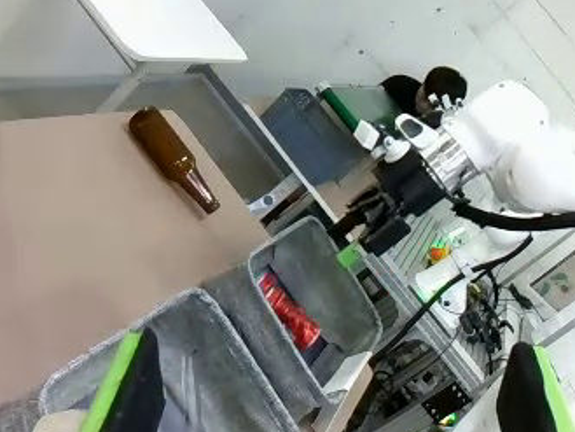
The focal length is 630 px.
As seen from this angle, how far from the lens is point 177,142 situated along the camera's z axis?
0.970 metres

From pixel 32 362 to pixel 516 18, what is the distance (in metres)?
3.153

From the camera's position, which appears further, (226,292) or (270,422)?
(226,292)

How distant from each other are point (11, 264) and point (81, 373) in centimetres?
14.2

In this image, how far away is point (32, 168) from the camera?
738 millimetres

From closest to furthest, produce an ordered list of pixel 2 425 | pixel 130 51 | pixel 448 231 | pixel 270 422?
pixel 2 425 → pixel 270 422 → pixel 130 51 → pixel 448 231

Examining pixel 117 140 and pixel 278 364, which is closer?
pixel 278 364

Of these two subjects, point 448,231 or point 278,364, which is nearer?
point 278,364

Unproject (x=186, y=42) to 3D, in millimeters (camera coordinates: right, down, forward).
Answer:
(-233, -396, 1407)

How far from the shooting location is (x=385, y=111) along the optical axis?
238.6cm

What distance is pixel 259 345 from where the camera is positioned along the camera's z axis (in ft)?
2.533

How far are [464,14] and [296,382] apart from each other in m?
2.893

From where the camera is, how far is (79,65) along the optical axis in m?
2.581

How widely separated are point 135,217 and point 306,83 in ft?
9.313

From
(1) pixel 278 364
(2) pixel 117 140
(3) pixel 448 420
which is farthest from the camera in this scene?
(3) pixel 448 420

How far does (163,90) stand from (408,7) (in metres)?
1.382

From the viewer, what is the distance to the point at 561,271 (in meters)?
2.656

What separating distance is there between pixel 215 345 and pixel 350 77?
2970 millimetres

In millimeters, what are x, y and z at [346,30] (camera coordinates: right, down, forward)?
(330, -1027, 3411)

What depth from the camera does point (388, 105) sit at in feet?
8.251

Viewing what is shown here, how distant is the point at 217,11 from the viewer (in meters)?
3.126

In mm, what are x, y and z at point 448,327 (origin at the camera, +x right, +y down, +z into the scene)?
(510, 357, 1955)

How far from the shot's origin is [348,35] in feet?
11.214
